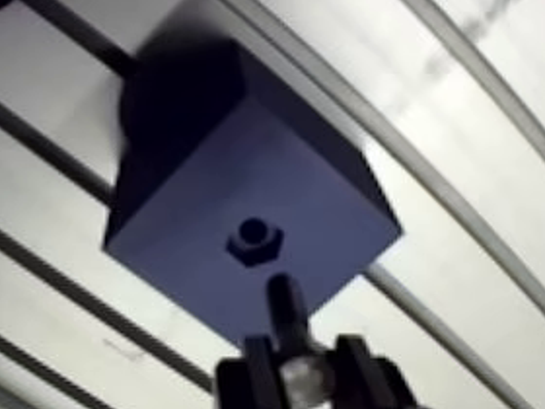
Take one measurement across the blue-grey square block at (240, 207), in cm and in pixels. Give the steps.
True size ≈ 11.1 cm
Edges: (122, 102), (336, 293)
Size in the image = √((336 - 122)² + (293 - 102)²) = 287 px
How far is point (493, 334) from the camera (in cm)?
35.7
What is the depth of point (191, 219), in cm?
24.8
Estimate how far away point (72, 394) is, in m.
0.390
